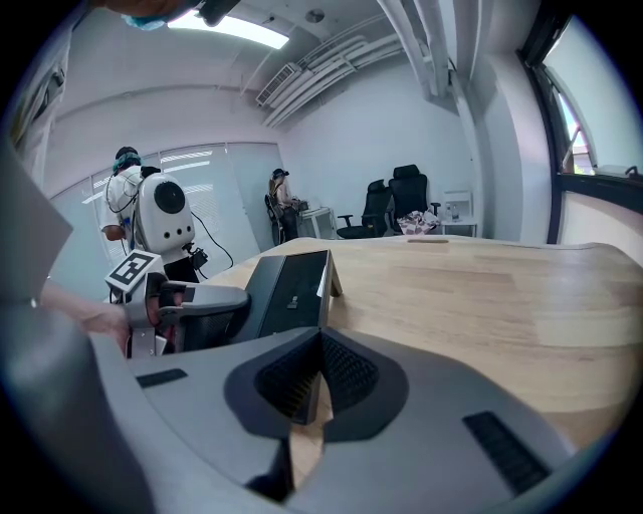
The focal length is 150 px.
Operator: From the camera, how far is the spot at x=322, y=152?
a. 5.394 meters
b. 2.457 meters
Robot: b
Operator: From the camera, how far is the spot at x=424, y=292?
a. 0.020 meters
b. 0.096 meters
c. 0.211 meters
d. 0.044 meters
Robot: c
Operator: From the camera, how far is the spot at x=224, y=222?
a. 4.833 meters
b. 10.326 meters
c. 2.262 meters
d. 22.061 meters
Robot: c
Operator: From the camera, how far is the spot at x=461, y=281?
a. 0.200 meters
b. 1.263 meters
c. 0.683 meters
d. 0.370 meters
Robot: a
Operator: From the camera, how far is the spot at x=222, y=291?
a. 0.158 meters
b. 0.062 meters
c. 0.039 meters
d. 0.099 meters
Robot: a
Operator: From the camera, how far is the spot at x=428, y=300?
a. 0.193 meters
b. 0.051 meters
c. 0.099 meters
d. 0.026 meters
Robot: a
